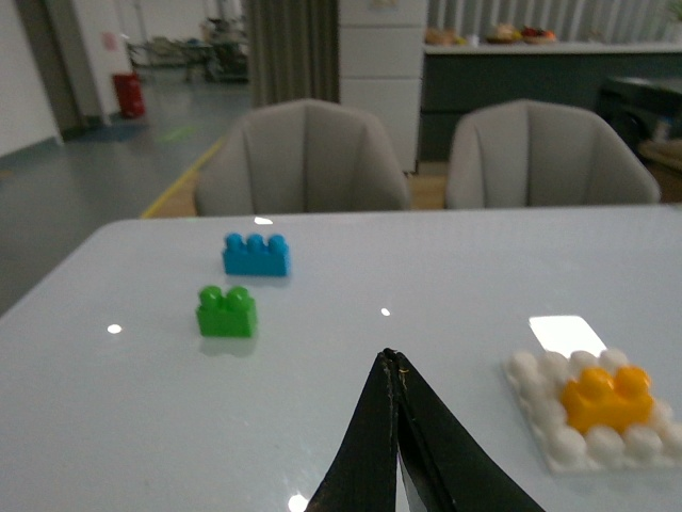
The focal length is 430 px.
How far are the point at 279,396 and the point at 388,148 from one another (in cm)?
71.1

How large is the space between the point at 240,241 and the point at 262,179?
42.3 centimetres

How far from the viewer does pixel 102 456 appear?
14.64 inches

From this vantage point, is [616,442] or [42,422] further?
[42,422]

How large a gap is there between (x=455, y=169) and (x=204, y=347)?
28.88 inches

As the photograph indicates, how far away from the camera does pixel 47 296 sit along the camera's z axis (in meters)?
0.60

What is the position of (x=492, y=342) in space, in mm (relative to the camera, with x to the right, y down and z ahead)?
(179, 95, 499)

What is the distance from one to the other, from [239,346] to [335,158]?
0.62m

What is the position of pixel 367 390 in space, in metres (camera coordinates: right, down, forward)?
(0.005, 0.025, 0.083)

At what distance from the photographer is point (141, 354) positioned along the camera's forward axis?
1.596 ft

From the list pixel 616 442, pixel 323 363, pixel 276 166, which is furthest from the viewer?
pixel 276 166

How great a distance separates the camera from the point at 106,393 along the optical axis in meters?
0.44

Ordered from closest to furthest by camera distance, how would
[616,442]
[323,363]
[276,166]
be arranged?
[616,442]
[323,363]
[276,166]

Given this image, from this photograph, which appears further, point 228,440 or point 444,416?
point 228,440

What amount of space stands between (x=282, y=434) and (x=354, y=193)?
0.72 meters

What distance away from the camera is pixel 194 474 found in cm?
35.5

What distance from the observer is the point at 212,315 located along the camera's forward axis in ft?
1.61

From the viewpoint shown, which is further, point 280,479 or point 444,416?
point 280,479

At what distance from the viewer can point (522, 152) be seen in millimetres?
1065

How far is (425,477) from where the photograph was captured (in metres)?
0.07

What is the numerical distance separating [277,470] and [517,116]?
3.310ft

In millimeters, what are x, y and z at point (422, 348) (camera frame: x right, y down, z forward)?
(94, 100, 494)

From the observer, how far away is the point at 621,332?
512 millimetres
